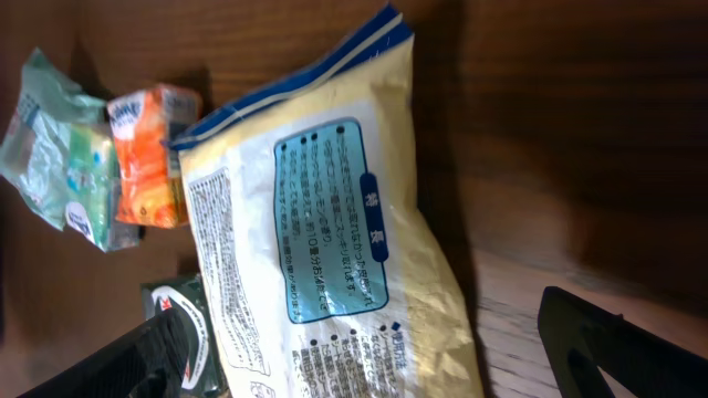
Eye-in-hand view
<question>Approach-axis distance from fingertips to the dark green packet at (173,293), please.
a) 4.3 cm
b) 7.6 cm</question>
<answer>b</answer>
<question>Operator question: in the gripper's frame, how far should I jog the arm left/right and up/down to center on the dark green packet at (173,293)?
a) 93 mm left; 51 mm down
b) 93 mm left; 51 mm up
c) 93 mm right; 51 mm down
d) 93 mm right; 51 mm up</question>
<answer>a</answer>
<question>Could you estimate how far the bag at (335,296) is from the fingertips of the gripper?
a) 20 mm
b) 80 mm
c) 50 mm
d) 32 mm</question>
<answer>a</answer>
